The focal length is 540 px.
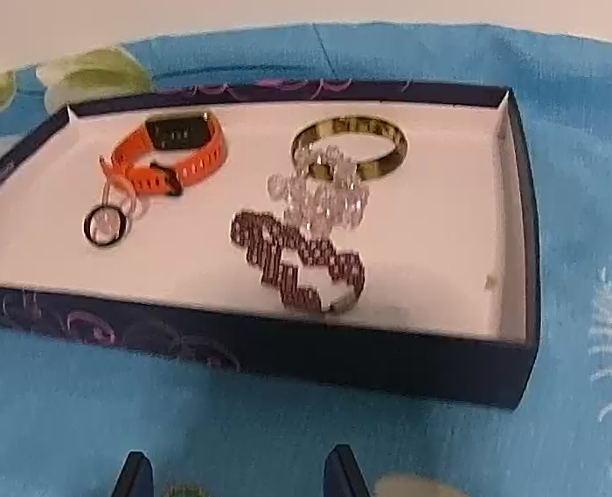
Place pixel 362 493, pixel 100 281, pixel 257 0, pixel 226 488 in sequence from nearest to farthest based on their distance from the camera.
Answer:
pixel 362 493 → pixel 226 488 → pixel 100 281 → pixel 257 0

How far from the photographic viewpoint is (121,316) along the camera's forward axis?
0.588 feet

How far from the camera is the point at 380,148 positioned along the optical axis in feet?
0.95

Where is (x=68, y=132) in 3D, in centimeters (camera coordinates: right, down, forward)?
(-16.7, -8.9, 35.4)

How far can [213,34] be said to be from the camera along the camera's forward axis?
0.39 meters

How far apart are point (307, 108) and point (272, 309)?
0.501ft

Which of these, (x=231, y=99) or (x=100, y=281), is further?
(x=231, y=99)

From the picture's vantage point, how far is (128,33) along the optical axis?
409mm

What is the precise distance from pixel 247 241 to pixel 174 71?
0.735 ft

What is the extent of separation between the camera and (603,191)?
24.0cm

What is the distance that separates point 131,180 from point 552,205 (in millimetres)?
213

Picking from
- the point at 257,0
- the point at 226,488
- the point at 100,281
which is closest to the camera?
the point at 226,488

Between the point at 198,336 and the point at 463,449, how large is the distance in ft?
0.30

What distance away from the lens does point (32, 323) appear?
20.2cm

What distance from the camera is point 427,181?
25.8cm

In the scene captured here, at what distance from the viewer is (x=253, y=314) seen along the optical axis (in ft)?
0.52

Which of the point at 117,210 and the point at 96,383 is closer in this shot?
the point at 96,383

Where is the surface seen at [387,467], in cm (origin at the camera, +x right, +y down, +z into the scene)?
(2.5, 6.3, 14.6)

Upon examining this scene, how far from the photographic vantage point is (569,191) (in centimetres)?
24.4

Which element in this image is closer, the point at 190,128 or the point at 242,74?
the point at 190,128

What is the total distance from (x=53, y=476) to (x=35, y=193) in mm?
212

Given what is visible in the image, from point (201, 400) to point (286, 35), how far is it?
11.11 inches

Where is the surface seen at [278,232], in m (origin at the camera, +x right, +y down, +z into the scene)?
(-0.012, -0.007, 0.233)
